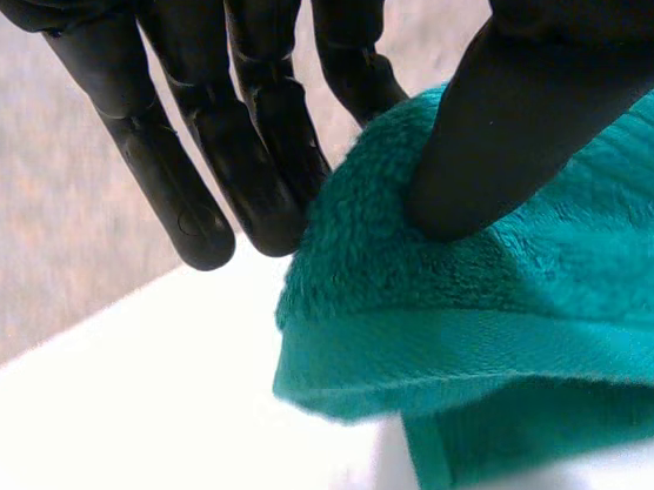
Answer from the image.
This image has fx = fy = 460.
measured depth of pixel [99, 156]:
25.0 inches
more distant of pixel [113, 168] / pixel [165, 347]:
Pixel [113, 168]
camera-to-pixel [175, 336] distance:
19.5 inches
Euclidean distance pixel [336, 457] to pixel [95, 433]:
9.4 inches
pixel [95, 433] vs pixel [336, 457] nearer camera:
Pixel [336, 457]
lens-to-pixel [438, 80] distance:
33.8 inches
